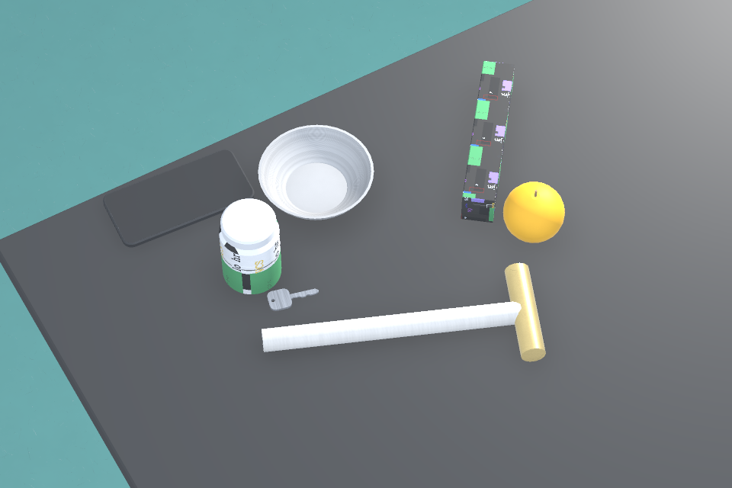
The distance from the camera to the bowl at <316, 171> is 2.61 meters.
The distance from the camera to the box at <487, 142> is 2.59 meters.
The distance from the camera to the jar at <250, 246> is 2.44 meters.
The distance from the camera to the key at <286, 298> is 2.52 meters.
